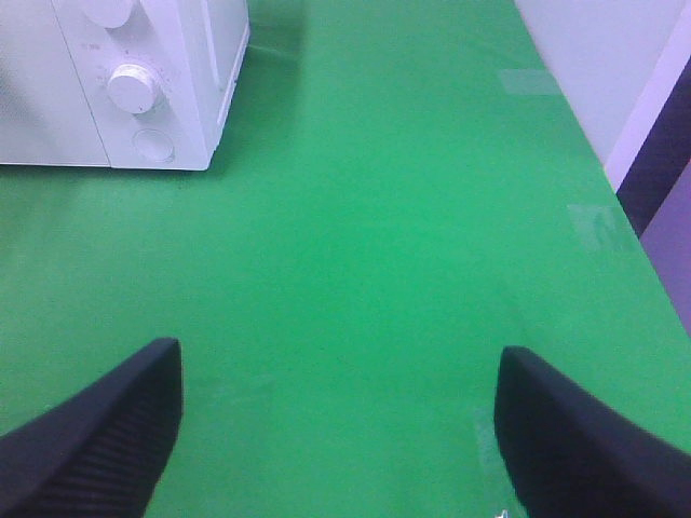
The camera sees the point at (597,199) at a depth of 53.2 cm.
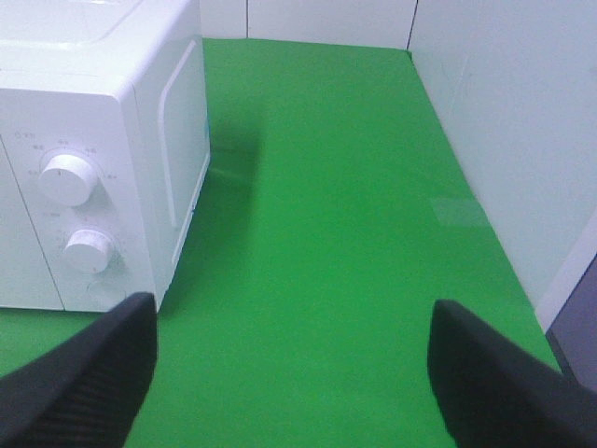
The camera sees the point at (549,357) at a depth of 46.1 cm.
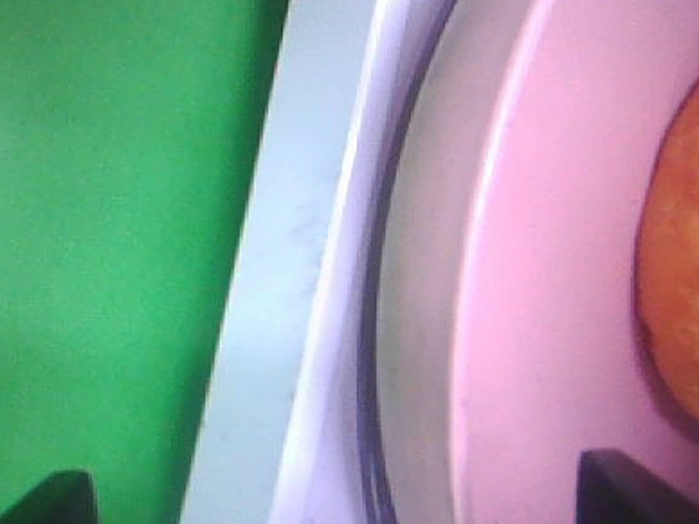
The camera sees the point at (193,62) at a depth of 18.5 cm.
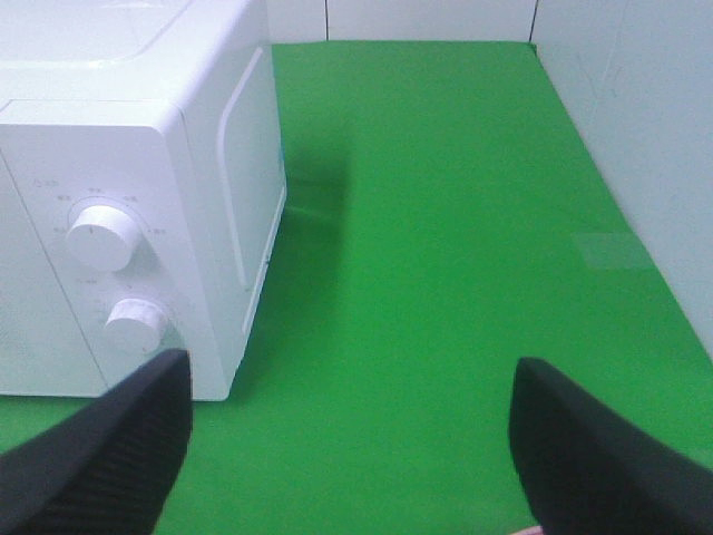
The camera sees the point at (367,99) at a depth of 84.8 cm.
